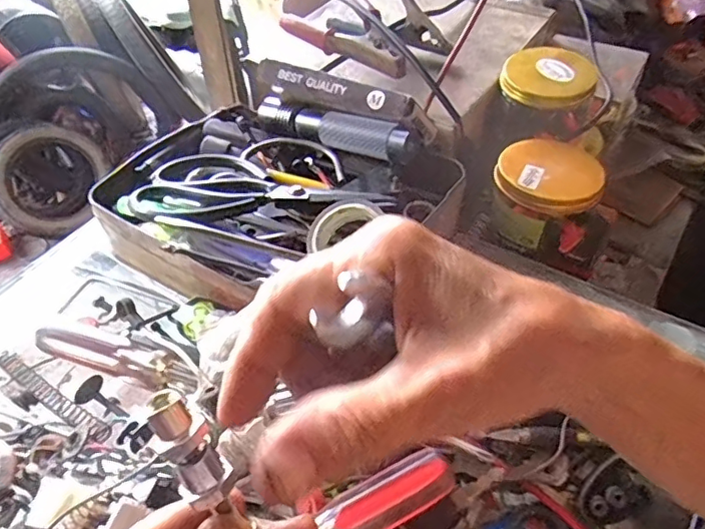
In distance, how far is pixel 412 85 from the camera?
499 mm

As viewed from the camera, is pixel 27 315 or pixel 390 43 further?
pixel 390 43

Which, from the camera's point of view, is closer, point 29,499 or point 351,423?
point 351,423

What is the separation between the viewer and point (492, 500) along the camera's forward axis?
0.331 m

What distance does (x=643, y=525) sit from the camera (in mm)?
319

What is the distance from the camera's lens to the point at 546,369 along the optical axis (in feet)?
0.566

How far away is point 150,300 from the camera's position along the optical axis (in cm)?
43.4

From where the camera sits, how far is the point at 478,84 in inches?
20.48

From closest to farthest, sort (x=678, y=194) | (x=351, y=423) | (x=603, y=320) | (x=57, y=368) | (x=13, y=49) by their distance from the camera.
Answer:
(x=351, y=423), (x=603, y=320), (x=57, y=368), (x=678, y=194), (x=13, y=49)

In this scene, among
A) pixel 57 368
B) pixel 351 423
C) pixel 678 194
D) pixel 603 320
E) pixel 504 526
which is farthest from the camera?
pixel 678 194

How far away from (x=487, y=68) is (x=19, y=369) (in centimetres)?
47.0

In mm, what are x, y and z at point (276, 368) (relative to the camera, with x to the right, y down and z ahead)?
(-25, 34, 184)

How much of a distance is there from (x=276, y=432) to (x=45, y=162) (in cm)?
219.8

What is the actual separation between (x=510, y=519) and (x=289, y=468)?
22.6 centimetres

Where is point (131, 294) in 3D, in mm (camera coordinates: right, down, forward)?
(-172, 23, 438)

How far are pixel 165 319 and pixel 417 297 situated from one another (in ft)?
0.969

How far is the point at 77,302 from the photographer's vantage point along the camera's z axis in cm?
43.4

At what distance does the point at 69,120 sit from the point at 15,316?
2036 millimetres

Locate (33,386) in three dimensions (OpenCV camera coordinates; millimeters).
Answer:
(-215, 82, 380)

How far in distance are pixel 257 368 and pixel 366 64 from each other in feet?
1.304

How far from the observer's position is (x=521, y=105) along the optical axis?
506mm

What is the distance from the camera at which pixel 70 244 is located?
1.584ft

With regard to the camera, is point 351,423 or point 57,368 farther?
point 57,368
